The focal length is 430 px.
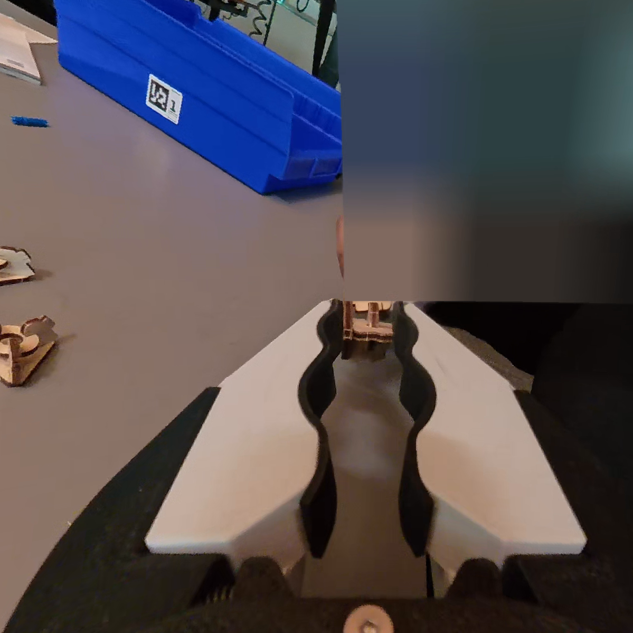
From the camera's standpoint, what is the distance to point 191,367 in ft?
0.752

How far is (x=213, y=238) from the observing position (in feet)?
1.142

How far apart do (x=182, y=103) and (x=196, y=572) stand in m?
0.482

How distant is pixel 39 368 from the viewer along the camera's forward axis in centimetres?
19.7

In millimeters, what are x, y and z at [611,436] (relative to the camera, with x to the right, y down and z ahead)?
(137, 56, 175)

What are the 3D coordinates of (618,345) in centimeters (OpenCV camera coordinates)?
(15.9, 1.6, 20.2)

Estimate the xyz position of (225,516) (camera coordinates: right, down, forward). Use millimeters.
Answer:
(-14, 32, 68)

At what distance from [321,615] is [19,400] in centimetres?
17.4

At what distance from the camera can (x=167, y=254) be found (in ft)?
1.003

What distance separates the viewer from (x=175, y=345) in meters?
0.238

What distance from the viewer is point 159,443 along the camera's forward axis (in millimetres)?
84

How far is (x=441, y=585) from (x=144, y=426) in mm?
145

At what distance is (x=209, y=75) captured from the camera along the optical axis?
1.420ft

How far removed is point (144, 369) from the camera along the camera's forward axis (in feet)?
0.712

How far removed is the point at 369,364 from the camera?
0.962 feet
